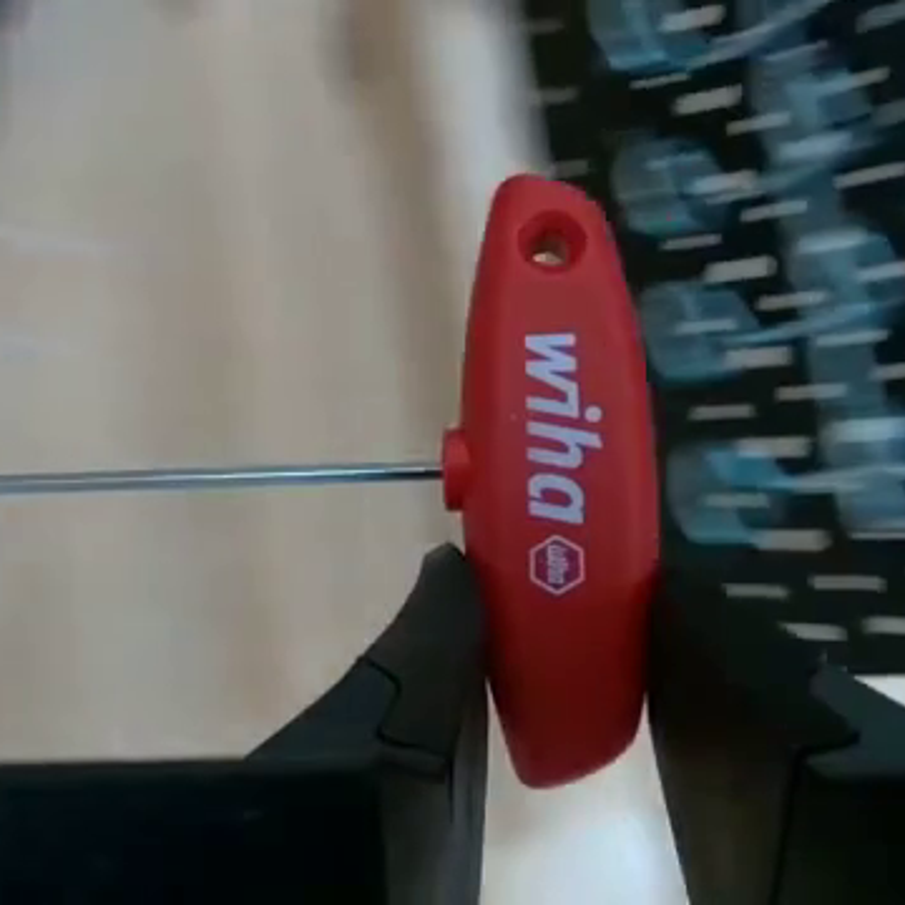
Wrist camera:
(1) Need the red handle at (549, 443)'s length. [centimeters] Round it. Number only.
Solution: 7
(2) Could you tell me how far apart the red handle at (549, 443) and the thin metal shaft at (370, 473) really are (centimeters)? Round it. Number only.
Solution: 14
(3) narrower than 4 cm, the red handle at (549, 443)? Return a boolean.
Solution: true
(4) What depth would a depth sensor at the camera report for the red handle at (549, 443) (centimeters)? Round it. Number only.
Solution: 10
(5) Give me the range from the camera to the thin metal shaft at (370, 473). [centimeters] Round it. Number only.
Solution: 23
